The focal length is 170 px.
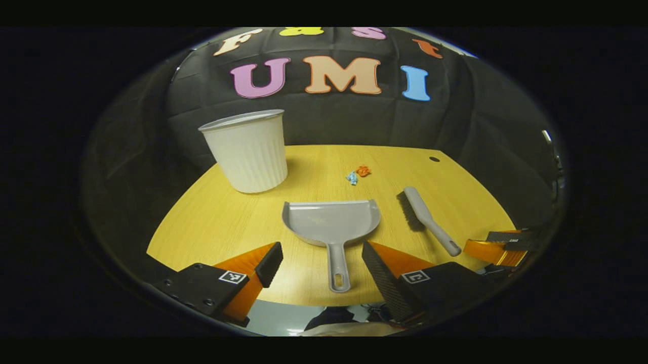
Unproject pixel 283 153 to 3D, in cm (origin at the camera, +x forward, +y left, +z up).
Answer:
(45.5, 11.6, 10.5)

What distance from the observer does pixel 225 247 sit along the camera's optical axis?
0.276 metres

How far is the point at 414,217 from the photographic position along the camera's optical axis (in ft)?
1.083

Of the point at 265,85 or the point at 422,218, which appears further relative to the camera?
the point at 265,85

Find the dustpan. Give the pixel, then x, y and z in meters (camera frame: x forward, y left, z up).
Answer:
(331, 223), at (0.349, -0.019, -0.096)

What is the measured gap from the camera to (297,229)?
0.332 meters

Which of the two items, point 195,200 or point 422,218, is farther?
point 195,200

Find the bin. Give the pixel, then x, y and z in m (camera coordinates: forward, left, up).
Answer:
(246, 150), at (0.345, 0.181, 0.093)

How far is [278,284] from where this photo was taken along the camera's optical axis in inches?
8.64

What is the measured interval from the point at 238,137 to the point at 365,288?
0.421m

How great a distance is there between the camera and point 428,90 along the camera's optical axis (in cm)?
55.2

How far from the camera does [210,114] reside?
24.43 inches

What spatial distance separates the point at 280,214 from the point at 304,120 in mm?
535

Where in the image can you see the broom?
[425, 223]

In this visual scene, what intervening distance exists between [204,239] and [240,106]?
0.679m

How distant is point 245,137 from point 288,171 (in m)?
0.262

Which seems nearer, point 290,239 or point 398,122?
point 290,239

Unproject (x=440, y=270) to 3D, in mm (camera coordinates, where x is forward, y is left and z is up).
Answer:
(69, -75, -63)

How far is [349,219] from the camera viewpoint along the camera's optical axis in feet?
1.164

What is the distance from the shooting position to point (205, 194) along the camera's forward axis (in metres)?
0.446

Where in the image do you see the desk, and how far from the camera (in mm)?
(217, 227), 325 mm
